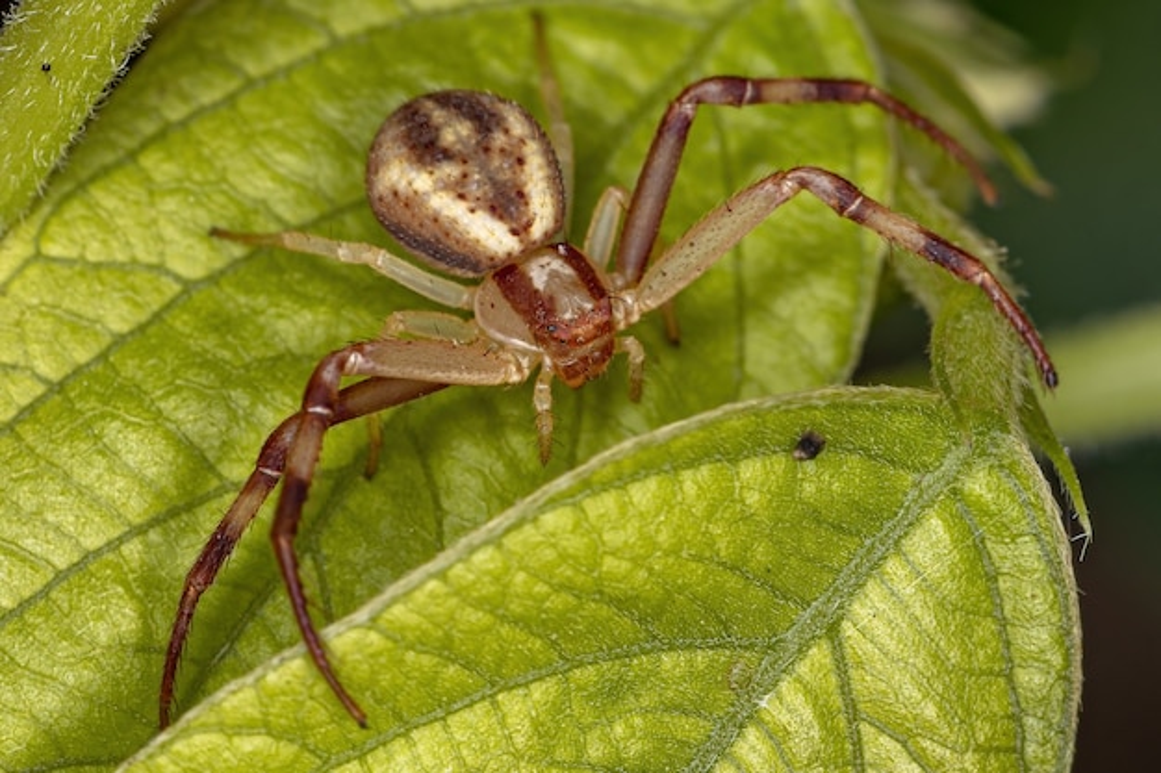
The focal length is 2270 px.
Along the camera's viewing axis, pixel (232, 538) is 3.6 centimeters out.
Pixel (459, 136) sits 4.2 centimeters from the camera.
The actual distance between the crab spider near (531, 282) and pixel (232, 538) is close to 1.0 centimeters.
